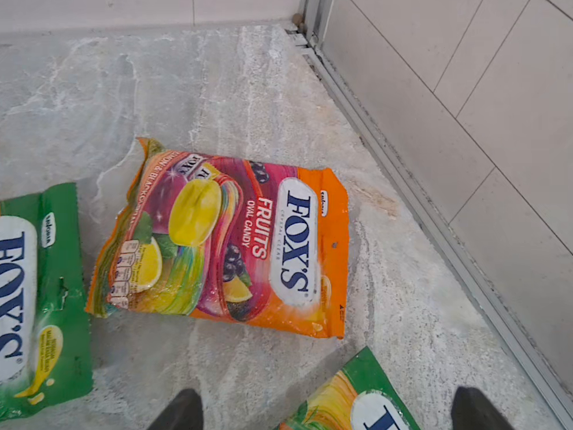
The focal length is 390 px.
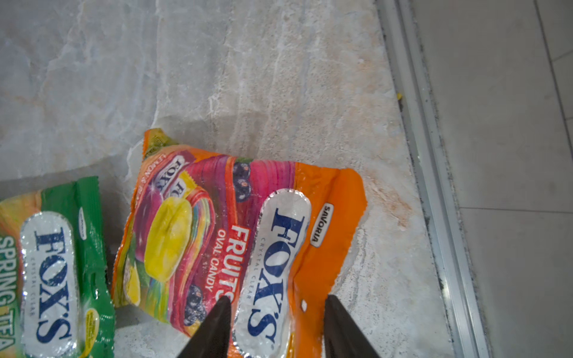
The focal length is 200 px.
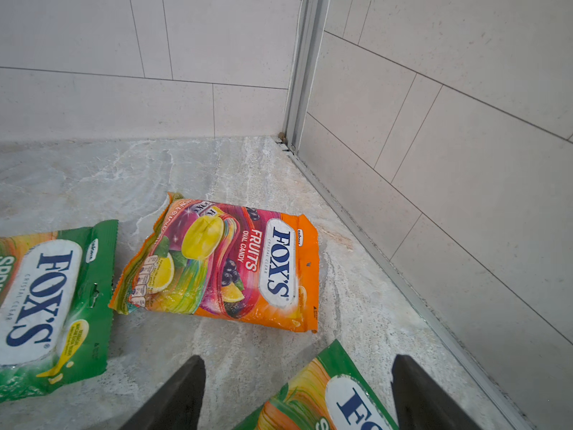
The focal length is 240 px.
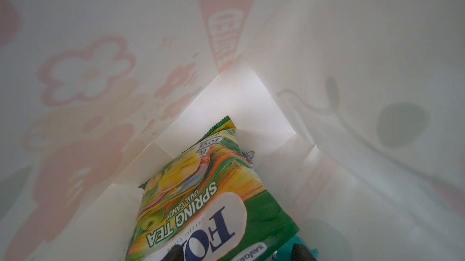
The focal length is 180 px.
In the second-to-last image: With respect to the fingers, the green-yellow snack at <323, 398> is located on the right.
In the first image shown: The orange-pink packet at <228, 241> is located 18 centimetres from the end effector's fingertips.
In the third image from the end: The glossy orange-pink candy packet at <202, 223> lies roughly 6 centimetres from the fingertips.
